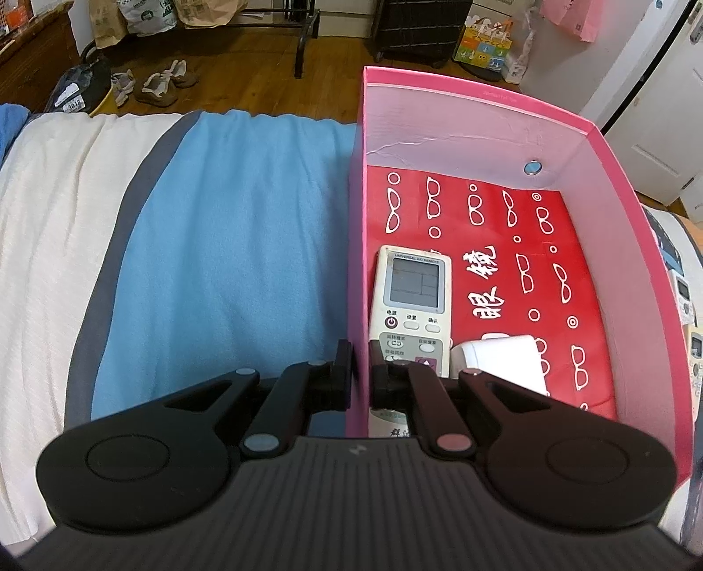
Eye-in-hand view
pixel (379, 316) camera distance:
20 cm
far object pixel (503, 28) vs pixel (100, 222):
Pixel (503, 28)
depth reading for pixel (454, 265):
24 cm
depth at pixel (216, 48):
107 cm
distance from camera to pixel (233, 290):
22 cm
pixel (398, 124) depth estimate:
23 cm
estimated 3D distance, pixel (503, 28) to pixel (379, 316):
159 cm
